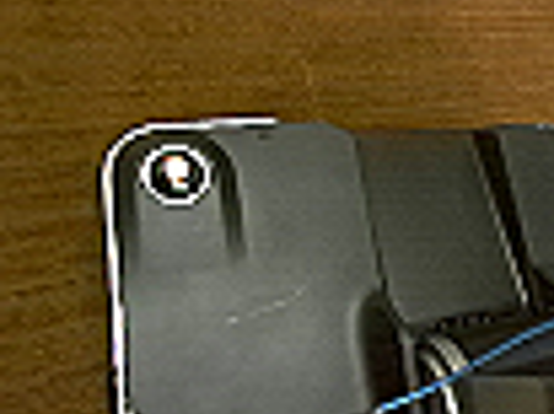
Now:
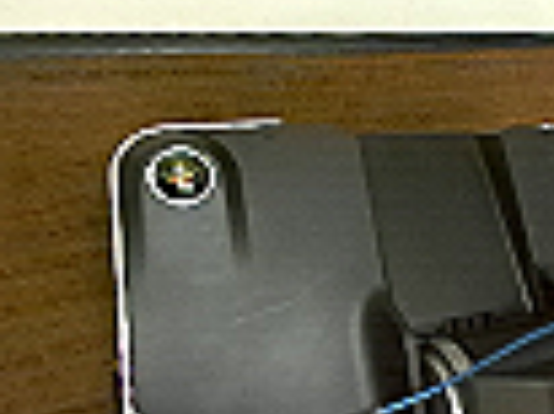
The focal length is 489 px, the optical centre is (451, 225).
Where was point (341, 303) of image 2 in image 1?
[336, 303]
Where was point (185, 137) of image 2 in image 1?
[179, 136]
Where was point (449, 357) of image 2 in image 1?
[444, 355]
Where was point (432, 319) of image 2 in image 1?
[427, 318]
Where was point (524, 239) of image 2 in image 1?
[519, 234]
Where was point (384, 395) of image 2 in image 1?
[381, 394]
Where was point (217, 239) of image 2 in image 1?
[212, 238]
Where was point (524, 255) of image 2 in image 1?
[519, 248]
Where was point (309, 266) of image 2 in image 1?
[304, 265]
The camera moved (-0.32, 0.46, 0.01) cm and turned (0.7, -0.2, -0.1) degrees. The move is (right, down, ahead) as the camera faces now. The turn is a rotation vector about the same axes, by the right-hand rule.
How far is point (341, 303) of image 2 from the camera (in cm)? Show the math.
Same point in image 1: (336, 303)
Lens distortion: small
With the camera's turn undone = (336, 303) rotated by (-0.7, 0.2, 0.1) degrees = (337, 309)
Parallax in y = 309 - 303 = 6 px, too small to triangulate
Depth ≈ 47.3 cm
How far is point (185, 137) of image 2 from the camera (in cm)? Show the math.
Same point in image 1: (179, 136)
Lens distortion: small
With the camera's turn undone = (179, 136) rotated by (-0.7, 0.2, 0.1) degrees = (182, 142)
Parallax in y = 142 - 137 = 5 px, too small to triangulate
Depth ≈ 44.6 cm
